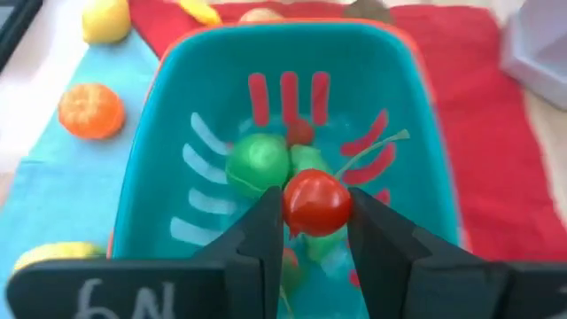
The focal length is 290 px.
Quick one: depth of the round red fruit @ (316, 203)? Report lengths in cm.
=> I'd say 9.8 centimetres.
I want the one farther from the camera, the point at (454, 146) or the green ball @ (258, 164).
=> My answer is the point at (454, 146).
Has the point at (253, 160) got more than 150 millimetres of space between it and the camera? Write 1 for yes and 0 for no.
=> 1
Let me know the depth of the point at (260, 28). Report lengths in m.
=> Somewhere near 0.205 metres.
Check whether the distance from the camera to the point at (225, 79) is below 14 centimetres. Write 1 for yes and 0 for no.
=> 0
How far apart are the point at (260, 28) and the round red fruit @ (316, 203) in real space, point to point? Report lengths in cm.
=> That's roughly 15.4 centimetres.
